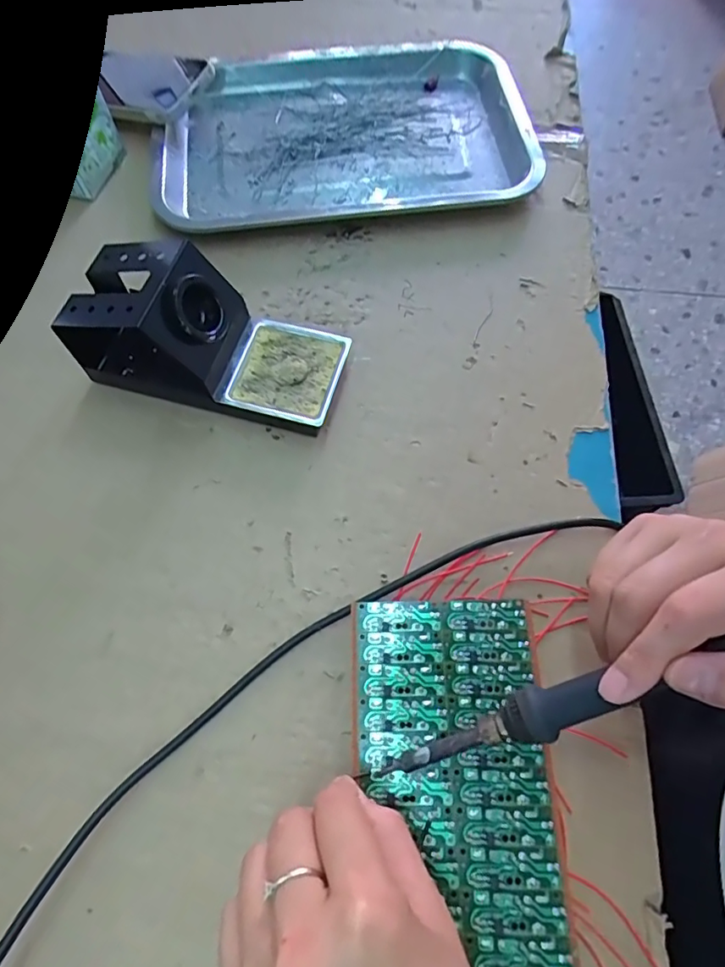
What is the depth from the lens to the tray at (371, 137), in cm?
43.8
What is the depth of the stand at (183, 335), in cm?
32.3
